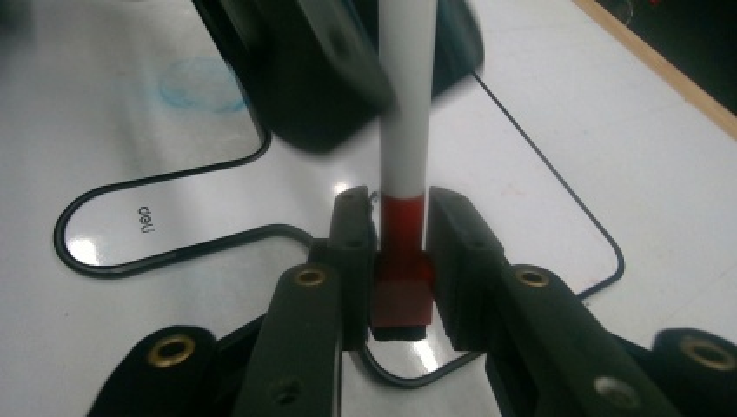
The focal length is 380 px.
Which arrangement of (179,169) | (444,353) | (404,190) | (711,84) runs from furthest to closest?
1. (711,84)
2. (179,169)
3. (444,353)
4. (404,190)

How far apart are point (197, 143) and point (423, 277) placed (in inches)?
5.53

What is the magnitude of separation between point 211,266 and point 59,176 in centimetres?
7.7

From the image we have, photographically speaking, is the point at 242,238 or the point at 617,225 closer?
the point at 242,238

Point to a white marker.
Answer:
[405,105]

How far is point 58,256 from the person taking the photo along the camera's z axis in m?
0.141

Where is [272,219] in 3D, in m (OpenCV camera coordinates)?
(-0.042, 0.005, 0.168)

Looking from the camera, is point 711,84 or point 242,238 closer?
point 242,238

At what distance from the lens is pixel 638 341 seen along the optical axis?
0.183 meters

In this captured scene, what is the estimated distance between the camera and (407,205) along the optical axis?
9.8 cm

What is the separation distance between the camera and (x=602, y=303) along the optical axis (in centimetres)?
19.0

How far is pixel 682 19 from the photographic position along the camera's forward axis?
1.373m

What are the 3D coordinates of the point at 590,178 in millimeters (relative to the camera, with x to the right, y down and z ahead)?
(145, -20, 243)

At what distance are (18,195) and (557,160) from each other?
0.924ft

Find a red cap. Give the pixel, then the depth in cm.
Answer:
(400, 252), 10.0 cm

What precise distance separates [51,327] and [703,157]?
0.412m

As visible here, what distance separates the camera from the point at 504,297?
0.229 feet

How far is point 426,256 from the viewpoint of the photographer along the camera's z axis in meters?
0.101

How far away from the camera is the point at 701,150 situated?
0.297m
